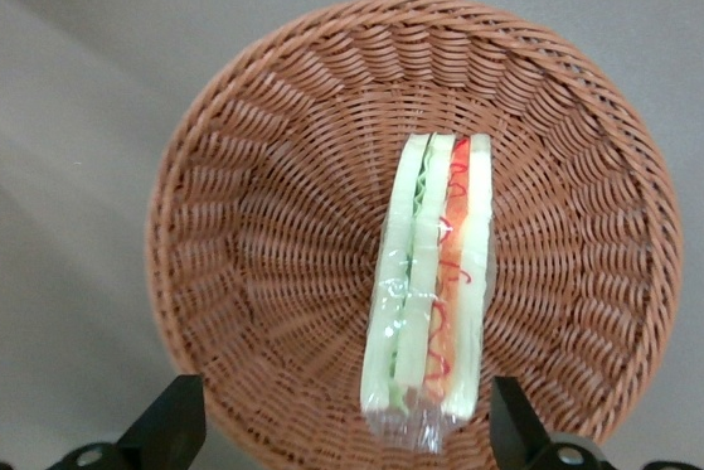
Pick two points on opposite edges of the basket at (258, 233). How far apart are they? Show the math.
Real span ≈ 28.8 cm
Edge pixels: (177, 366), (645, 132)
Apparent span = √((645 - 177)² + (366 - 132)²) = 523 px
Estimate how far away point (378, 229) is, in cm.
30.4
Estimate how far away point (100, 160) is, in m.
0.328
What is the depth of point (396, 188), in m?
0.251
